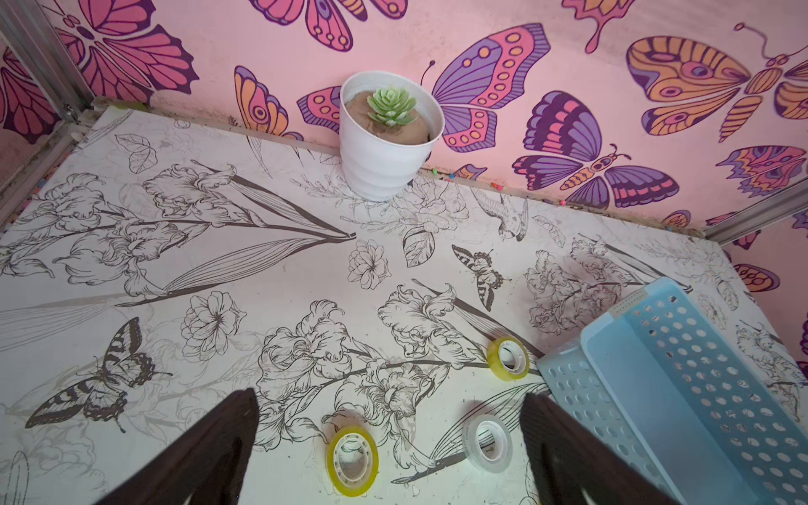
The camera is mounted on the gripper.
hey, could you tell me where the yellow tape roll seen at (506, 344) is compared to the gripper's fingertips? i'd like x, y, z in mm, with the camera's axes being x right, y up, z backward.
Answer: (141, -61, -250)
vector from the fingertips to the green succulent, camera axes (x right, y up, z backward), in mm?
Answer: (1, 210, -239)
